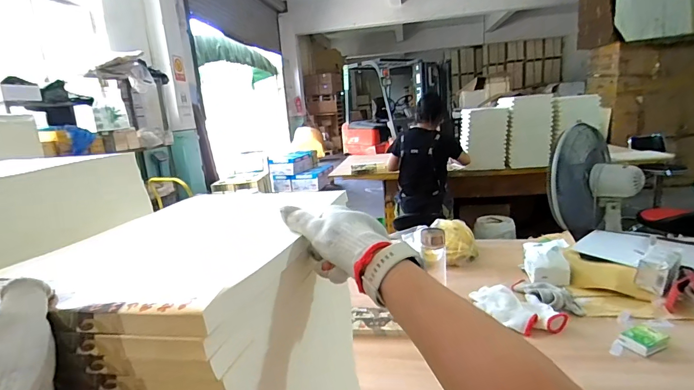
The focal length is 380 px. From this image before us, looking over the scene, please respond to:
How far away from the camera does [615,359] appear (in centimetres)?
76.0

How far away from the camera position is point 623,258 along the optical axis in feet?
3.892

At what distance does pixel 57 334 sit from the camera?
0.269 m

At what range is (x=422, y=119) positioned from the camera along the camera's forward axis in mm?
2361

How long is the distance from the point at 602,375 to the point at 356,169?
2.144 m

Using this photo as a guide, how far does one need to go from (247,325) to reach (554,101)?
9.029 ft

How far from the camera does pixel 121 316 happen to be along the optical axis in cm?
25.3

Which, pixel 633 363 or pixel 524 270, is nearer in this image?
pixel 633 363

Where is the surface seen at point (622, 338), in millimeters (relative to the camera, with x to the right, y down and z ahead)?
(569, 298, 786)

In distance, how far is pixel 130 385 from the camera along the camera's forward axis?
0.273 meters

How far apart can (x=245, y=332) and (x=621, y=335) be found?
2.766 ft

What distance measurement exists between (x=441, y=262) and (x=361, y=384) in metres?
0.386

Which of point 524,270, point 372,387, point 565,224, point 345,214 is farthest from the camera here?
point 565,224

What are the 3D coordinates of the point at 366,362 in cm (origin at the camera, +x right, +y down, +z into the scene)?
(4.1, 35.8, 81.3)

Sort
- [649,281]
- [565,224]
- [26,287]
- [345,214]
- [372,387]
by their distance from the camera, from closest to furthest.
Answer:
[26,287] < [345,214] < [372,387] < [649,281] < [565,224]

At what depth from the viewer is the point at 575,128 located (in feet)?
4.671

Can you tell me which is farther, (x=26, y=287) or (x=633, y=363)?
(x=633, y=363)

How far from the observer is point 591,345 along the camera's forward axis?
0.810m

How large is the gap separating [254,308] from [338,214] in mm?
133

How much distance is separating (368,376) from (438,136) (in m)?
1.751

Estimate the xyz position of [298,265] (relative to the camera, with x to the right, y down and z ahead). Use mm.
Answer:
(-51, 74, 399)

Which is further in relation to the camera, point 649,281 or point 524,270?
point 524,270

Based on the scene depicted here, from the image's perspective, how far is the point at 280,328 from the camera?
345 mm
